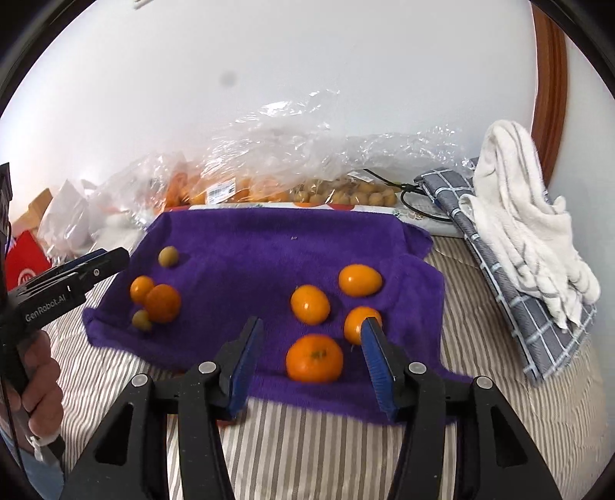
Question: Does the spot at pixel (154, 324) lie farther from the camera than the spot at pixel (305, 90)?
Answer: no

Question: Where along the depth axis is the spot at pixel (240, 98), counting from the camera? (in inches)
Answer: approximately 13.0 inches

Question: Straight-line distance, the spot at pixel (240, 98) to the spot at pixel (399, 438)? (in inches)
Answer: approximately 19.8 inches

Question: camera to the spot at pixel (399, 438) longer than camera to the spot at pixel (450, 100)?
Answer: no

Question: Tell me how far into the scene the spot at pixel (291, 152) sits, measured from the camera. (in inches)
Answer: approximately 13.3 inches

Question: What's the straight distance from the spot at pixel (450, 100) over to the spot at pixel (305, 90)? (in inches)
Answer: approximately 10.2 inches

